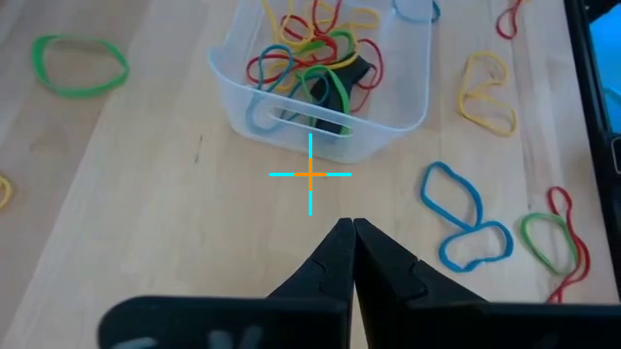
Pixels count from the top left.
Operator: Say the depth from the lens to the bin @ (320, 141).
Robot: ~23.5 cm
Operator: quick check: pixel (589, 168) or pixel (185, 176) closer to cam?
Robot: Pixel (185, 176)
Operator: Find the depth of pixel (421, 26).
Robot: ~33.9 cm
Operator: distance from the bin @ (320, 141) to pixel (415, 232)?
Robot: ~11.1 cm
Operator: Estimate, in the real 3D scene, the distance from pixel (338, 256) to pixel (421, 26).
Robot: ~34.0 cm
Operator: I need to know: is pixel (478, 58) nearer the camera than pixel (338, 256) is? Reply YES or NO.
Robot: NO
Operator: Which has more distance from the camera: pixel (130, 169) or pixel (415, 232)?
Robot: Pixel (415, 232)
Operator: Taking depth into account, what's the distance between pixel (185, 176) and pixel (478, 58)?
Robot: ~32.7 cm
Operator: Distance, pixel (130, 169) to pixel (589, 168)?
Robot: ~44.1 cm
